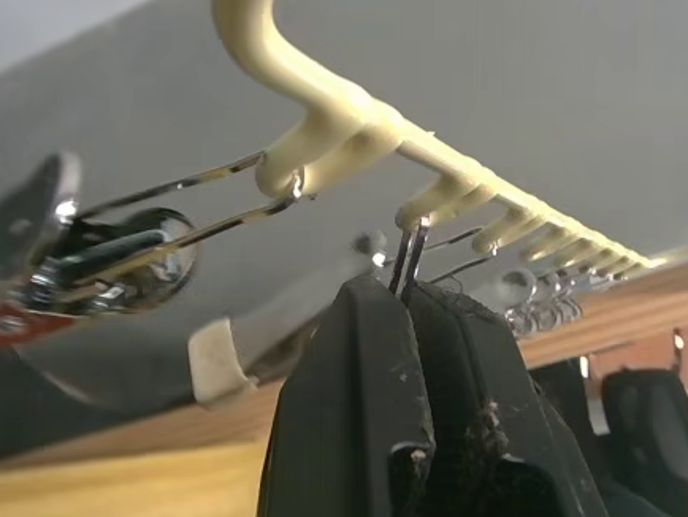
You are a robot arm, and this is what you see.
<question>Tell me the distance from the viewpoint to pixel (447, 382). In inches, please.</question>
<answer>2.9 inches.</answer>
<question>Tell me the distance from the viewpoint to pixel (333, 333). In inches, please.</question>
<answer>3.0 inches.</answer>
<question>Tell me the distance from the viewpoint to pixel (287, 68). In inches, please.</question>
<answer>3.5 inches.</answer>
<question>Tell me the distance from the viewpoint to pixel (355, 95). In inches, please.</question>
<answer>3.7 inches.</answer>
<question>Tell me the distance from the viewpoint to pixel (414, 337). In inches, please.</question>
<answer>3.1 inches.</answer>
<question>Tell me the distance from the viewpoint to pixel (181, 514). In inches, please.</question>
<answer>14.2 inches.</answer>
